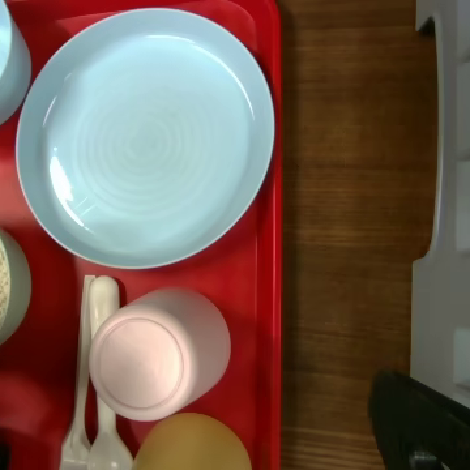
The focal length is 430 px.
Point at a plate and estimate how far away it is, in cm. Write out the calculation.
Position in the image: (145, 135)
Opposite edges: (17, 139), (273, 139)
Apparent size = 273 - 17 = 256 px
True size ≈ 18.5 cm
Distance from the camera = focal length * true size / apparent size = 430 * 18.5 / 256 = 31.1 cm
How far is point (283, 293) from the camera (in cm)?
28.1
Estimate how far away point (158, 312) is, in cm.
21.1
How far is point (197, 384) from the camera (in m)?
0.21
